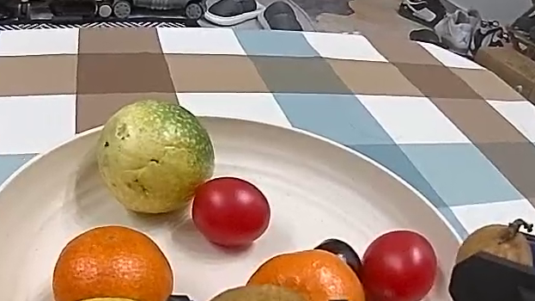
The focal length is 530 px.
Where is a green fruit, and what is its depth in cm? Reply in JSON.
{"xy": [155, 155], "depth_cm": 20.6}
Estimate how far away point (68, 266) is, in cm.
16.1
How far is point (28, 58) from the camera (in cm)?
35.0
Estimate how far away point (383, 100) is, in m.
0.382
